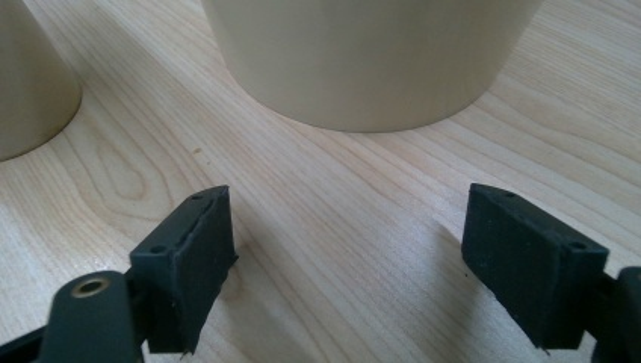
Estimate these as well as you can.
Estimate depth: the spot at pixel 198,238. [centimetres]
6.8
how far is it the spot at pixel 473,37 to the spot at pixel 324,319
[centimetres]
9.4
Compare the spot at pixel 535,289 with the spot at pixel 322,209: which one is closer to the camera?
spot at pixel 535,289
